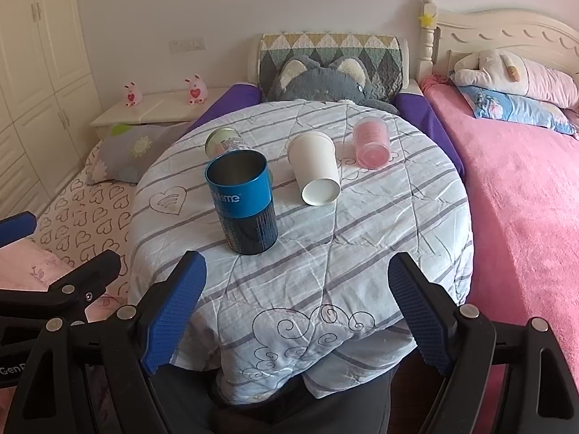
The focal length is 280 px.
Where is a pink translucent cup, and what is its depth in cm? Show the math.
Pixel: (372, 142)
Endpoints: (354, 145), (389, 141)
Apparent size = sqrt((389 - 354)^2 + (145 - 141)^2) = 35 px
Physical size: about 5.7 cm
Depth = focal length * physical size / apparent size = 280 * 5.7 / 35 = 45.6 cm
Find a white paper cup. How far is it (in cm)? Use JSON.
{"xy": [314, 167], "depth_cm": 37.0}
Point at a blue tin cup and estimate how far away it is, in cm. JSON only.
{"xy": [245, 202], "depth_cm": 27.1}
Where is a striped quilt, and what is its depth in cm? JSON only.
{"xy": [346, 235], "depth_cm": 33.7}
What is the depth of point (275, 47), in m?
1.206
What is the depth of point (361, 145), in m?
0.430
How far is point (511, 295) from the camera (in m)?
0.403
